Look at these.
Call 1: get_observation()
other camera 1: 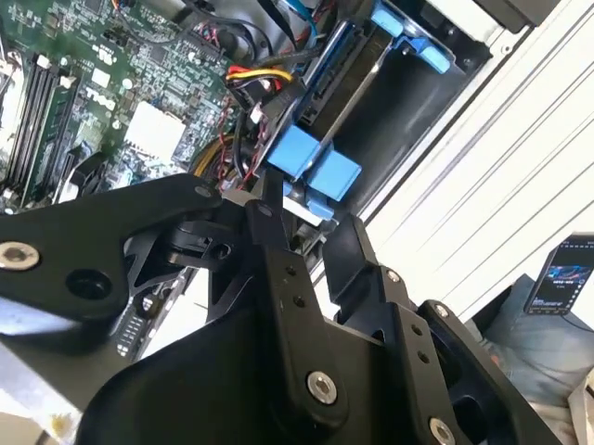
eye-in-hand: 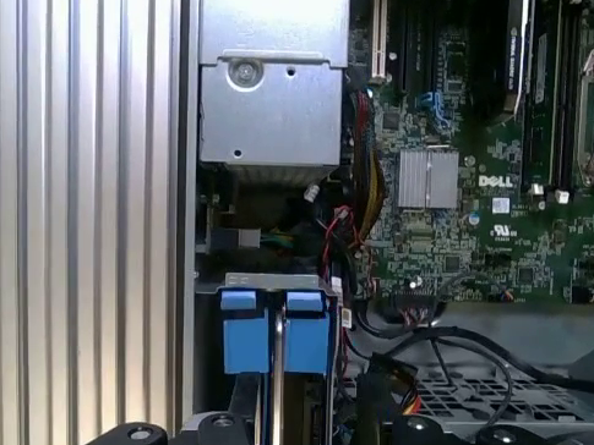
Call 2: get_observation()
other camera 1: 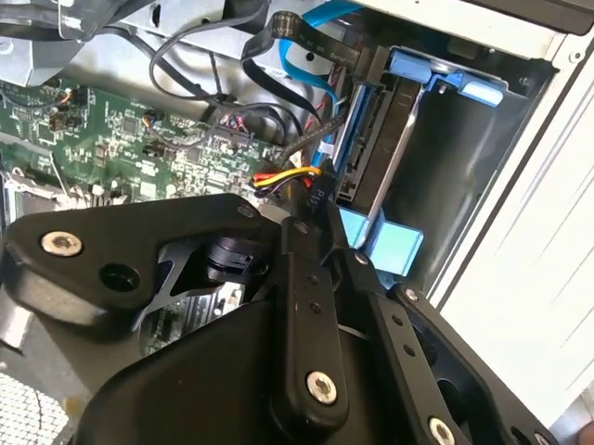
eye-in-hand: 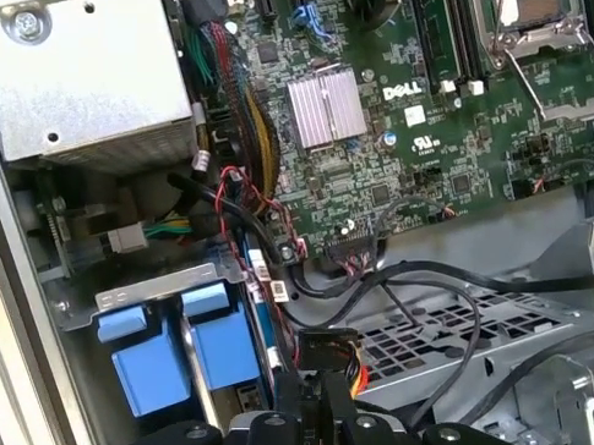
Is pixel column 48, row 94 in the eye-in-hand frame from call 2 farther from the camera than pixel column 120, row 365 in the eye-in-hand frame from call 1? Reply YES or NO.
NO
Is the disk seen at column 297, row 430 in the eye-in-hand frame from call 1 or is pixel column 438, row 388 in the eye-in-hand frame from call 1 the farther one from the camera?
pixel column 438, row 388 in the eye-in-hand frame from call 1
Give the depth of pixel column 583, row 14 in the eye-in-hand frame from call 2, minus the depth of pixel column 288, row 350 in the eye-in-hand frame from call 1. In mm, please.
122
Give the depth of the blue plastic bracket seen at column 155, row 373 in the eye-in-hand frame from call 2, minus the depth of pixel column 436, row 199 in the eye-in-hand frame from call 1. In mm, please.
-192
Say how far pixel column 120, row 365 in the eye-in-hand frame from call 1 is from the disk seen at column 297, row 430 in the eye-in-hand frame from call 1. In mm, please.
202
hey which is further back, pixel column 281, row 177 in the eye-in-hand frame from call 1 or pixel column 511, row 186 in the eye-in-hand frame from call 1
pixel column 511, row 186 in the eye-in-hand frame from call 1
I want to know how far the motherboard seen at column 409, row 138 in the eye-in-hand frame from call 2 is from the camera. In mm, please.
335
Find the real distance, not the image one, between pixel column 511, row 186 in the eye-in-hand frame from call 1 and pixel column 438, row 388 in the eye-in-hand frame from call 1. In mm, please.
162
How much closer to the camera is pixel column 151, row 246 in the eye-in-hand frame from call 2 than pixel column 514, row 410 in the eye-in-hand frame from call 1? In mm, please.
63
